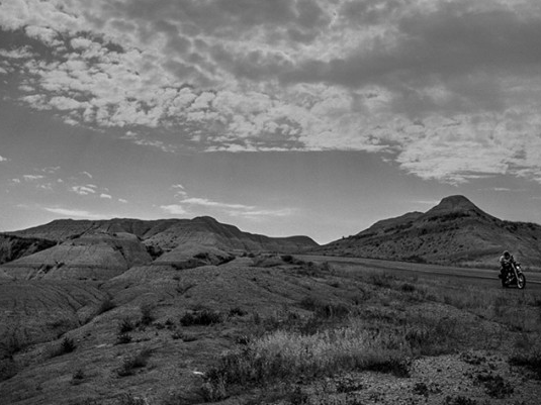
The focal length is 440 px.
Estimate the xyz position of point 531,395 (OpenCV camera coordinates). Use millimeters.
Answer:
(4724, 3505, 8176)

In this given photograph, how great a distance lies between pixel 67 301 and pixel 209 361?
1560 cm

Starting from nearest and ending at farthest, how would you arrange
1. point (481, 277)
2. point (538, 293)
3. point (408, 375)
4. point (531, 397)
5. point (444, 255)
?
point (531, 397) → point (408, 375) → point (538, 293) → point (481, 277) → point (444, 255)

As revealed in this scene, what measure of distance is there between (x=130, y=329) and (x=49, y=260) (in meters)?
27.0

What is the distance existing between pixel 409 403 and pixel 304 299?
535 inches

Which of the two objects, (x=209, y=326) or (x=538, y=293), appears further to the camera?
(x=538, y=293)

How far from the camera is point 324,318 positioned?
16.5 meters

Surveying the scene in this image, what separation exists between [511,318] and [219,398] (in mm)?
13749

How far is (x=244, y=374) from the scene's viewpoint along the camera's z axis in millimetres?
9488

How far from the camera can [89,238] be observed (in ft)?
139

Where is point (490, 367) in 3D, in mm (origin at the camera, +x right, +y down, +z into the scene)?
(4898, 3671, 9997)

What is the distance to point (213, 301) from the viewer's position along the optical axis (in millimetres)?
19610

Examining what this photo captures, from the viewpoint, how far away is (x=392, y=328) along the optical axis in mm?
14447

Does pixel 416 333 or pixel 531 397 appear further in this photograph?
pixel 416 333

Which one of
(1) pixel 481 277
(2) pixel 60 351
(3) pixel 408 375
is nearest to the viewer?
(3) pixel 408 375

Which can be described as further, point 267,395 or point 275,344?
point 275,344

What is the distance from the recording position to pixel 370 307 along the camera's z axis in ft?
67.4

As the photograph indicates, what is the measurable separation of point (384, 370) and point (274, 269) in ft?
74.9

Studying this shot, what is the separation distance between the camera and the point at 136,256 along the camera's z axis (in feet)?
142

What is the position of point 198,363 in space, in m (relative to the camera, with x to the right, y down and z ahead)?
(-1.77, 3.96, 10.86)

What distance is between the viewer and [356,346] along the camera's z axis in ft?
36.3

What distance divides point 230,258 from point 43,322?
79.1 feet

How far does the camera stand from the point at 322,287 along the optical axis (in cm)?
2603
